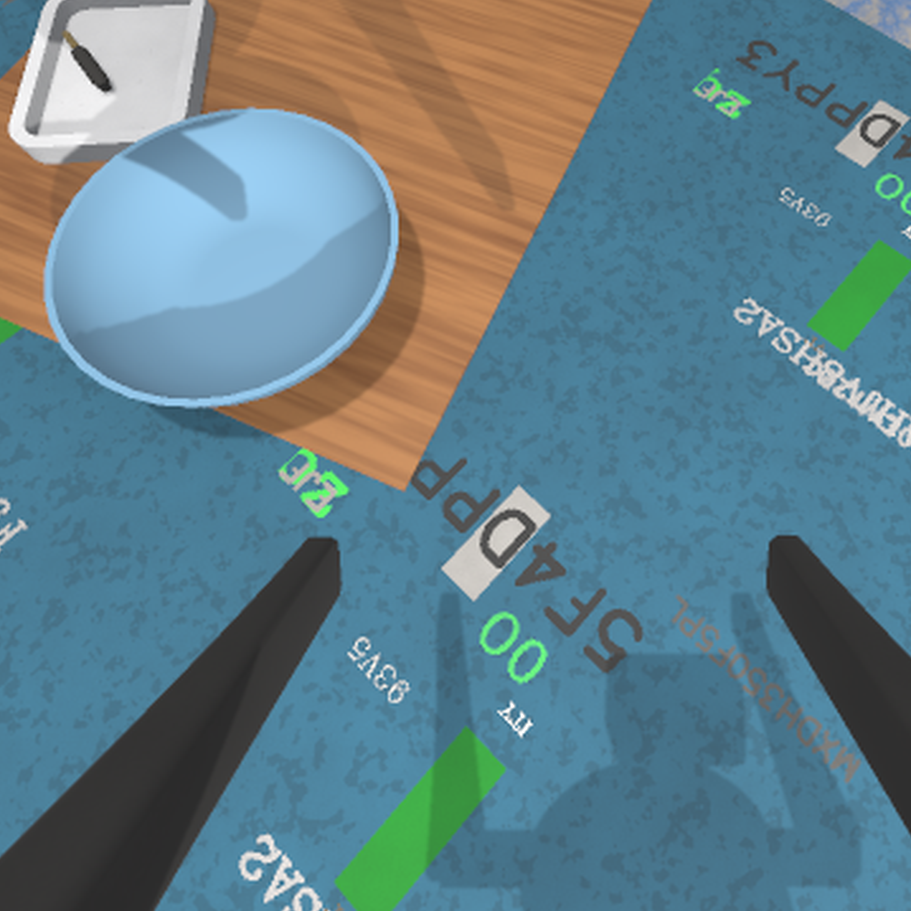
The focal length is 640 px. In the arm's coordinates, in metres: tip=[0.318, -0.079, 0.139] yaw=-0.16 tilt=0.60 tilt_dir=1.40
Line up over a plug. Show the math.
Plug: at (87, 64)
Going straight down, the gripper lands at: (551, 589)
Error right in the image ~ -0.238 m
Error up in the image ~ 0.252 m
Image right, in the arm's axes = (cos(yaw), sin(yaw)) = (cos(-0.16), sin(-0.16)) = (0.987, -0.159)
Image up, in the arm's axes = (-sin(yaw), cos(yaw)) = (0.159, 0.987)
Move = error right * image right + error up * image up = -0.238 * (0.987, -0.159) + 0.252 * (0.159, 0.987) = (-0.195, 0.287) m
Goal = tip + move = (0.318, -0.079) + (-0.195, 0.287) = (0.123, 0.208) m
Length of the move = sqrt((-0.195)**2 + 0.287**2) = 0.347 m
Lined up before moving (within 0.02 m)? 0.347 >= 0.02, so no
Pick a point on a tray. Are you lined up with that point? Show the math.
Tray: at (135, 59)
Going straight down, the gripper lands at: (551, 589)
Error right in the image ~ -0.221 m
Error up in the image ~ 0.265 m
Image right, in the arm's axes = (cos(yaw), sin(yaw)) = (cos(-0.16), sin(-0.16)) = (0.987, -0.159)
Image up, in the arm's axes = (-sin(yaw), cos(yaw)) = (0.159, 0.987)
Move = error right * image right + error up * image up = -0.221 * (0.987, -0.159) + 0.265 * (0.159, 0.987) = (-0.176, 0.297) m
Goal = tip + move = (0.318, -0.079) + (-0.176, 0.297) = (0.142, 0.218) m
Length of the move = sqrt((-0.176)**2 + 0.297**2) = 0.345 m
Lined up (within 0.02 m)? 0.345 >= 0.02, so no
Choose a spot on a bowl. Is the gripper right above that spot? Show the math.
Bowl: at (222, 257)
Going straight down, the gripper lands at: (551, 589)
Error right in the image ~ -0.152 m
Error up in the image ~ 0.144 m
Image right, in the arm's axes = (cos(yaw), sin(yaw)) = (cos(-0.16), sin(-0.16)) = (0.987, -0.159)
Image up, in the arm's axes = (-sin(yaw), cos(yaw)) = (0.159, 0.987)
Move = error right * image right + error up * image up = -0.152 * (0.987, -0.159) + 0.144 * (0.159, 0.987) = (-0.127, 0.166) m
Goal = tip + move = (0.318, -0.079) + (-0.127, 0.166) = (0.191, 0.087) m
Length of the move = sqrt((-0.127)**2 + 0.166**2) = 0.209 m
Lined up (within 0.02 m)? 0.209 >= 0.02, so no
